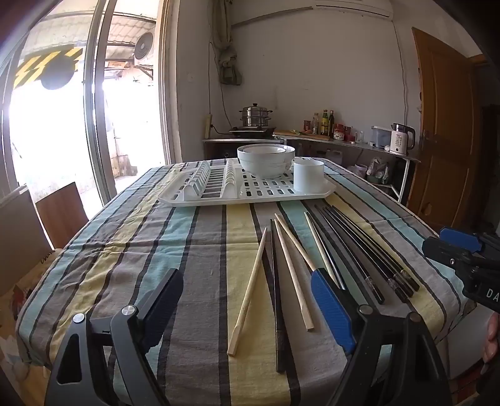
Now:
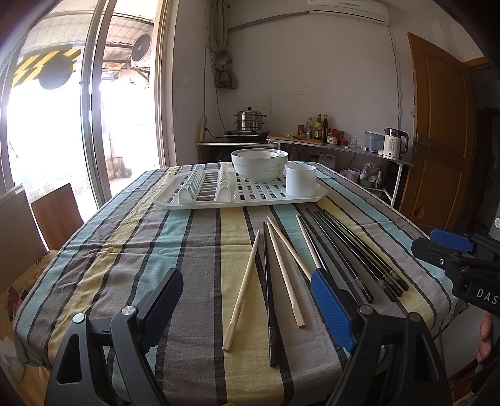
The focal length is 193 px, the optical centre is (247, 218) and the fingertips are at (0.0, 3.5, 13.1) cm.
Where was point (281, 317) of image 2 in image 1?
[289, 320]
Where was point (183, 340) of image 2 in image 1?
[187, 344]
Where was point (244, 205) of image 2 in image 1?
[250, 202]
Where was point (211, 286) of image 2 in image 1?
[216, 286]
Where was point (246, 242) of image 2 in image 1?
[253, 240]
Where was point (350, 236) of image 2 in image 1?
[360, 234]
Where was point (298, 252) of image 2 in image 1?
[307, 250]
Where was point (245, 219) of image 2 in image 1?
[251, 216]
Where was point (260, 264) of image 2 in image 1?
[267, 263]
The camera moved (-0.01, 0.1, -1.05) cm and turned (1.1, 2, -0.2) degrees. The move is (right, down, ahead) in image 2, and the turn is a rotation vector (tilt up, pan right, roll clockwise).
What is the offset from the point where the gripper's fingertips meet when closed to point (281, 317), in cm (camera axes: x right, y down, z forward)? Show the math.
Same point in image 1: (289, 320)
Lens distortion: too large to triangulate
Estimated depth ≈ 16.8 cm
Right of the camera ≈ 3.3 cm
Down from the camera ≈ 9.7 cm
Offset = (right, down, depth) − fingertips = (3.3, 9.7, 16.8) − (0.0, 3.5, 13.1) = (3.3, 6.2, 3.7) cm
Between the fingers? no
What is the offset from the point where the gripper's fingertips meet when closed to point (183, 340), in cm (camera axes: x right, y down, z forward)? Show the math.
Same point in image 1: (187, 344)
Lens distortion: too large to triangulate
Estimated depth ≈ 14.2 cm
Right of the camera ≈ -5.8 cm
Down from the camera ≈ 11.0 cm
Offset = (right, down, depth) − fingertips = (-5.8, 11.0, 14.2) − (0.0, 3.5, 13.1) = (-5.8, 7.5, 1.1) cm
Between the fingers? no
